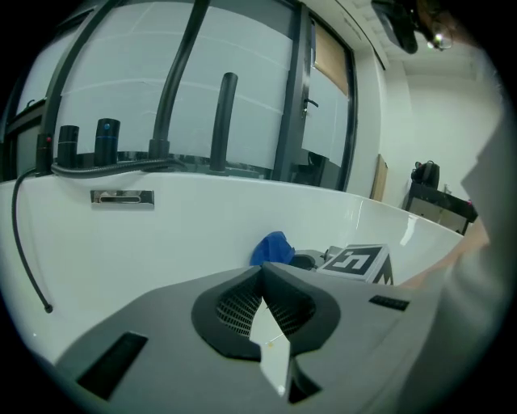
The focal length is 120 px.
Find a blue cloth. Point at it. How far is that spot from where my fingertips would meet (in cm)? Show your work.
Where the fingertips would meet: pixel (267, 262), depth ≈ 11.0 cm
Blue cloth: pixel (273, 247), depth ≈ 20.4 cm
Forward = object depth − fingertip depth = 20.4 − 11.0 = 9.4 cm
Right of the fingertips ≈ 1.7 cm
Down from the fingertips ≈ 1.8 cm
Distance = √(forward² + right² + down²) = √(9.4² + 1.7² + 1.8²) = 9.7 cm
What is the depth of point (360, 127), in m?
0.943
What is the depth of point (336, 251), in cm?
14.8
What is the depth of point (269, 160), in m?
0.758
